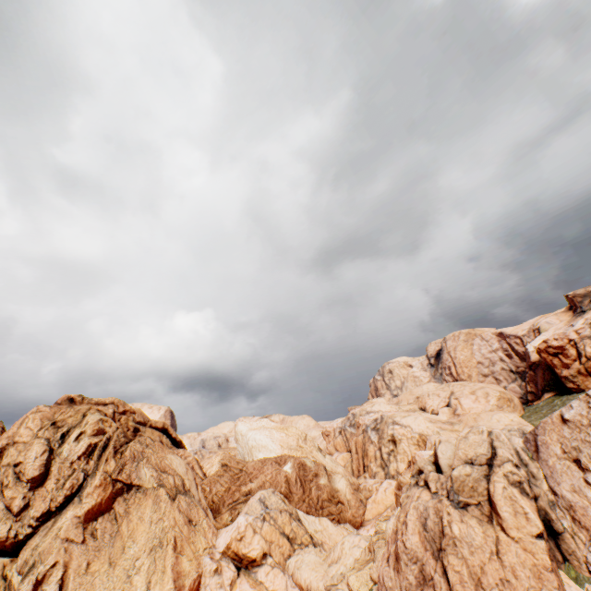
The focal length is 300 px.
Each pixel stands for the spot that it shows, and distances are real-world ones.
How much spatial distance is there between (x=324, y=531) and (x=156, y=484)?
2294cm

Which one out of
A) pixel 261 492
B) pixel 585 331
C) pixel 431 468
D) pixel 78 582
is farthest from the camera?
pixel 585 331

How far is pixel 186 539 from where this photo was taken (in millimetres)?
32031

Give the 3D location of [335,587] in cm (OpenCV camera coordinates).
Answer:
(350, 2545, 2573)

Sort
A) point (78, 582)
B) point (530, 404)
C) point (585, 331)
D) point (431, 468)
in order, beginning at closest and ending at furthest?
point (431, 468)
point (78, 582)
point (585, 331)
point (530, 404)

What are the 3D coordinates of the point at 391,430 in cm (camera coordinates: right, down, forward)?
(2051, 2903, 6341)

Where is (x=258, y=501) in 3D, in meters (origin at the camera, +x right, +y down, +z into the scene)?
(-4.74, 26.17, 37.47)

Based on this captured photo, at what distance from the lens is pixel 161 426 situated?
48.4 m

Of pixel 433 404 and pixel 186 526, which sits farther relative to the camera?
pixel 433 404

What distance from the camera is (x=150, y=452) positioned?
38.2 m

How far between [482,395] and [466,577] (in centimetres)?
6292

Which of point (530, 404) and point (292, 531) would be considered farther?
point (530, 404)

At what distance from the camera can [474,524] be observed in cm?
1748

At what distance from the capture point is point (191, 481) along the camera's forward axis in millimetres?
40844

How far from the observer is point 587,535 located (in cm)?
1488

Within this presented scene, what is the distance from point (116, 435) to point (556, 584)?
135ft

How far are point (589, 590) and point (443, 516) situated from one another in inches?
258

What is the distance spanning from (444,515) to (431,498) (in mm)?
1801

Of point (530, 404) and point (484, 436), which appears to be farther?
point (530, 404)

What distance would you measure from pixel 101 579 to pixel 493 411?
7275cm

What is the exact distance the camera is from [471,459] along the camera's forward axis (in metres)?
19.3

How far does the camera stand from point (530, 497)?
16484 mm

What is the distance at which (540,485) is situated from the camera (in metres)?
17.4
